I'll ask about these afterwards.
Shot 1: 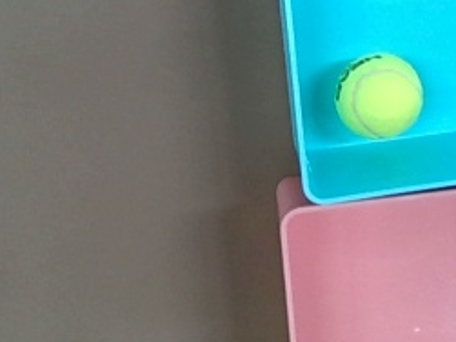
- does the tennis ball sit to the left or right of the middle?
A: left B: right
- B
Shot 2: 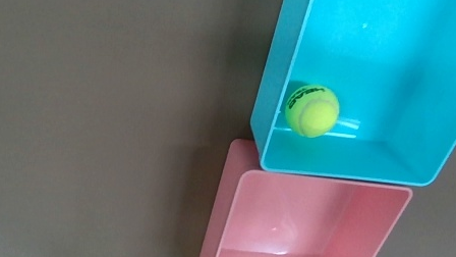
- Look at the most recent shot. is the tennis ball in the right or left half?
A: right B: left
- A
